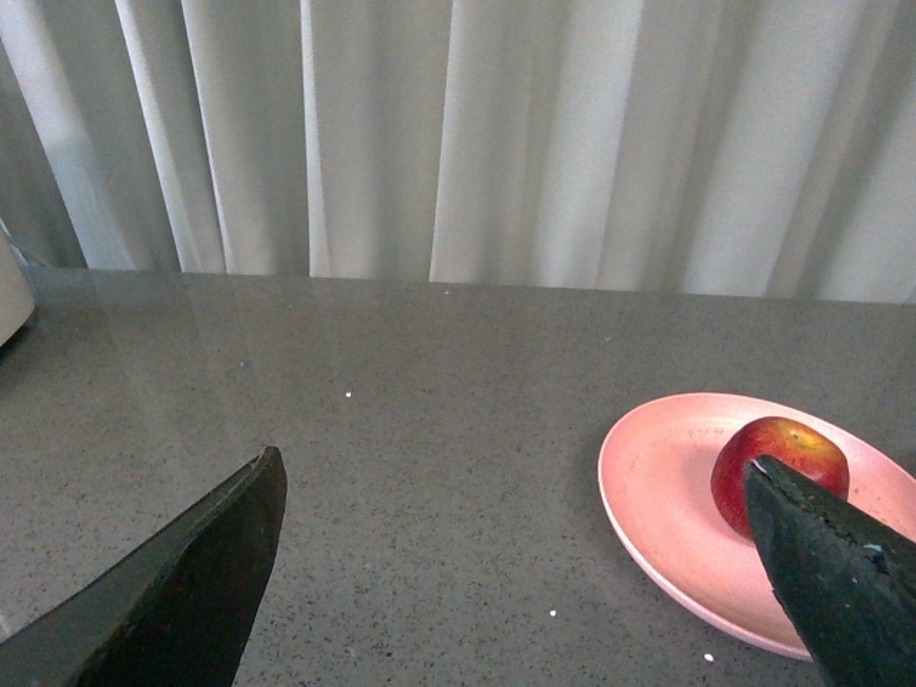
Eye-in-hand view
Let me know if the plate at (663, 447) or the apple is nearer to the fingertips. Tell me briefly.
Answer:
That's the apple.
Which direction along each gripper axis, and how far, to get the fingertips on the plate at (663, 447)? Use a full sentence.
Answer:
It's 15.9 cm to the right, 22.8 cm down and 28.3 cm forward in the gripper's frame.
